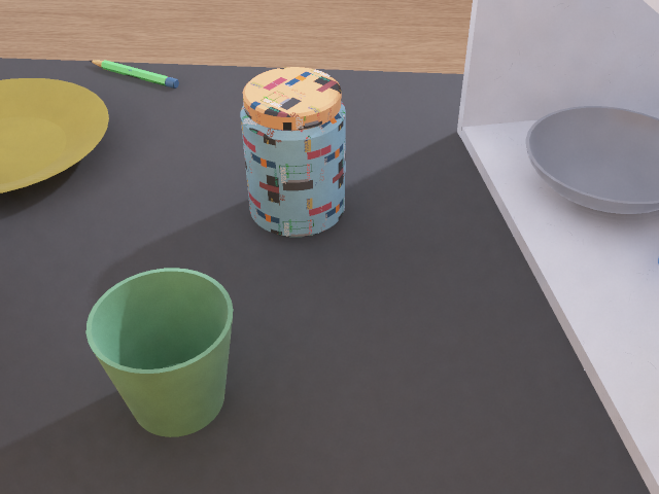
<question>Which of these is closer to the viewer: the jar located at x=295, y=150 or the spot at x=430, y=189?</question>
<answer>the jar located at x=295, y=150</answer>
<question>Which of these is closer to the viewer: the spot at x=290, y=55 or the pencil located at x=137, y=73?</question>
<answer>the pencil located at x=137, y=73</answer>
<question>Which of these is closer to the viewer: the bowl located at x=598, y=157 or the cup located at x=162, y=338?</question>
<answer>the cup</answer>
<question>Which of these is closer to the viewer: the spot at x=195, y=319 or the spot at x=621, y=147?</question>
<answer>the spot at x=195, y=319</answer>
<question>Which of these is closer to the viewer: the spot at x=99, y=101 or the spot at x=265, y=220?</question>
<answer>the spot at x=265, y=220</answer>
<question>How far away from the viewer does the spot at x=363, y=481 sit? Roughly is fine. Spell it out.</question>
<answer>eighteen inches</answer>
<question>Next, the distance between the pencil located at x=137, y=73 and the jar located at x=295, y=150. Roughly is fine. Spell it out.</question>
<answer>fourteen inches</answer>
